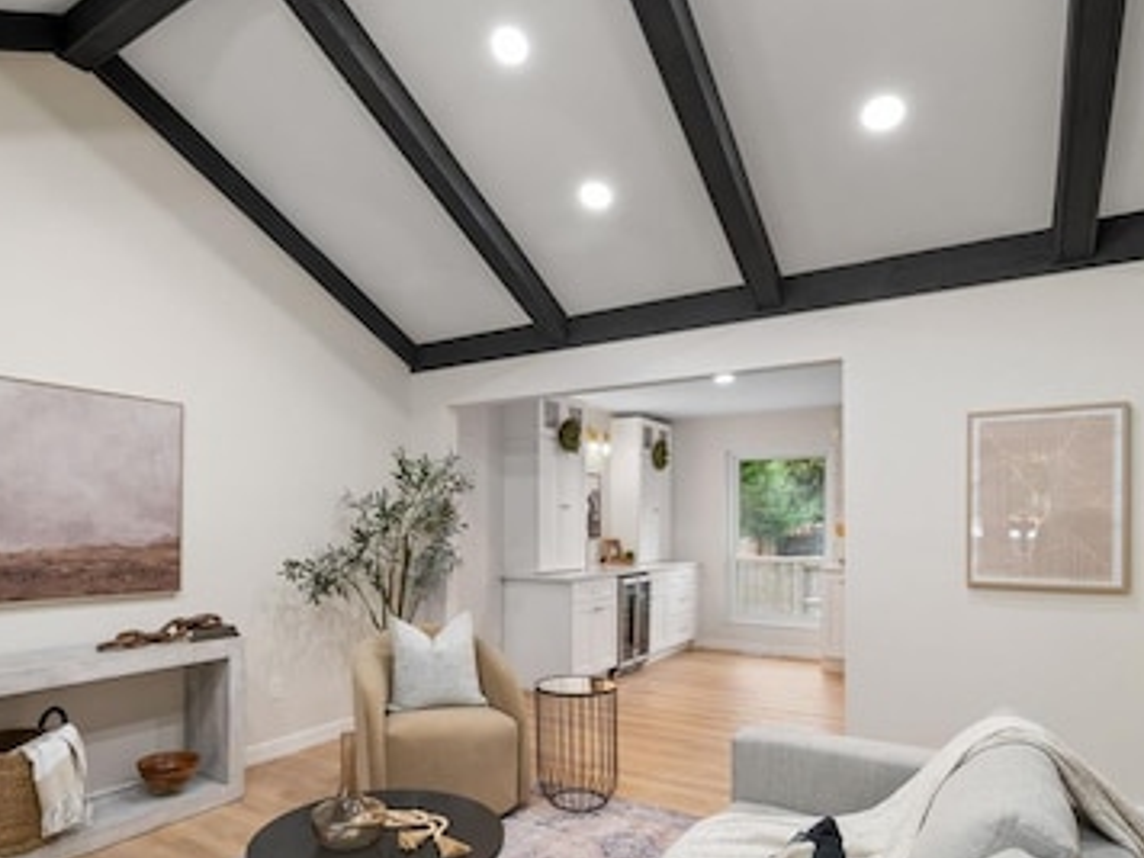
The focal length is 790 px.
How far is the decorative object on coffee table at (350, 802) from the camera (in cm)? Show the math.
Opposite edges: (340, 736), (378, 837)
Actual size ≈ 30.7 cm
Apparent size = √((378 − 340)² + (837 − 736)²) = 108 px
Depth = focal length × actual size ÷ apparent size = 790 × 30.7 ÷ 108 = 224.6 cm
